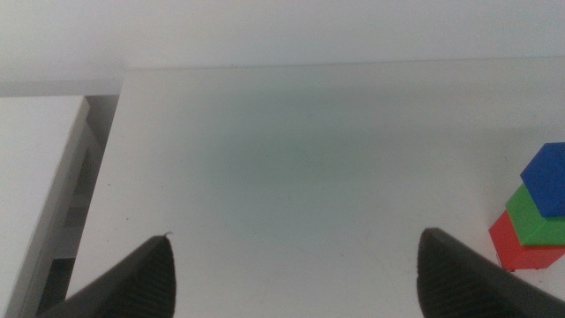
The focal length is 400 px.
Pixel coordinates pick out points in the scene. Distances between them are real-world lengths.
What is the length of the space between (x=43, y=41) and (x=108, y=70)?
9.6 centimetres

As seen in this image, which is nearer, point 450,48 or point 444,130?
point 444,130

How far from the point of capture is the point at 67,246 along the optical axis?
50.0 cm

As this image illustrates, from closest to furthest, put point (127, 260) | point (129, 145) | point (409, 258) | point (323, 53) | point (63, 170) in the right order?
point (127, 260) → point (409, 258) → point (63, 170) → point (129, 145) → point (323, 53)

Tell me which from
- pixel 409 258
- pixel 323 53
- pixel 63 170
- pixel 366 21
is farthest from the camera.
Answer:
pixel 323 53

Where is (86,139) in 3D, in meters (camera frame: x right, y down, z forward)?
(-0.294, -0.032, 0.588)

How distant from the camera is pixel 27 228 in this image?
46.8cm

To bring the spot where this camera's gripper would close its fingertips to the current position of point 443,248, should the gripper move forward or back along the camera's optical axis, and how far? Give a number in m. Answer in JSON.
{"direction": "back", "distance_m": 0.019}

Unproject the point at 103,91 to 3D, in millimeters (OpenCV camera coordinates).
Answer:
(-314, -120, 690)

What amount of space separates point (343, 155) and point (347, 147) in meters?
0.01

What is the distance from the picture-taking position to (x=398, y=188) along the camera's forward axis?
20.18 inches

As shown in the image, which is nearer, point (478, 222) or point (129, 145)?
point (478, 222)

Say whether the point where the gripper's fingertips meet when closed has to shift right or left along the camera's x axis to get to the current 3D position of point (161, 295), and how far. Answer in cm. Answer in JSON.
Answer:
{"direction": "left", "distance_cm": 3.7}

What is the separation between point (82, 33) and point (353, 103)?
1.381 feet

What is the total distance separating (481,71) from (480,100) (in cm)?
6.8

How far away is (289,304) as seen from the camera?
42.3cm

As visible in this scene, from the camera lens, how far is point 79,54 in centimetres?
63.0

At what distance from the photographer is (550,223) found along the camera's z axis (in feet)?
1.24

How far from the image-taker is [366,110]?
602 mm

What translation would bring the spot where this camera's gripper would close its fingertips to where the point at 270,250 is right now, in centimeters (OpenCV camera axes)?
(-2.2, 7.5, 34.2)

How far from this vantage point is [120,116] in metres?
0.60

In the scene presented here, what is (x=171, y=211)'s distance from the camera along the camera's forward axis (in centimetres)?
49.4

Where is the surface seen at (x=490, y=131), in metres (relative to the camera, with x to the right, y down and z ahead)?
(0.290, -0.043, 0.572)

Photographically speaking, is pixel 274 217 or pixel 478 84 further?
pixel 478 84

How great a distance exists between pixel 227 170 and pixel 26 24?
37.3 cm

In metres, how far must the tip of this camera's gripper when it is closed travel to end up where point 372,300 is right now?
0.34

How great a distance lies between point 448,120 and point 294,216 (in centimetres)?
27.9
